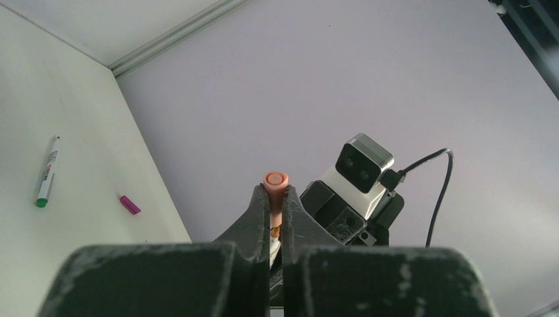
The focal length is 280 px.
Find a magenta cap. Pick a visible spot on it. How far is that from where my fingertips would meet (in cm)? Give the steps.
Where the fingertips would meet: pixel (278, 193), depth ≈ 14.9 cm
Magenta cap: pixel (129, 205), depth ≈ 49.8 cm
Ahead = object depth - fingertip depth = 49.8 - 14.9 = 34.9 cm
Right of the fingertips ≈ -26.6 cm
Down from the fingertips ≈ 6.3 cm
Distance = √(ahead² + right² + down²) = √(34.9² + (-26.6)² + 6.3²) = 44.3 cm
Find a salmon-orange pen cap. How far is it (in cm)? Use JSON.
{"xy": [277, 179], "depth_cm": 13.5}
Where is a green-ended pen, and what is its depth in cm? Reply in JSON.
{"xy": [46, 173], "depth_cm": 37.2}
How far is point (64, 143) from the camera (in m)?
0.437
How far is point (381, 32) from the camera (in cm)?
72.8
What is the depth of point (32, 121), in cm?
40.1
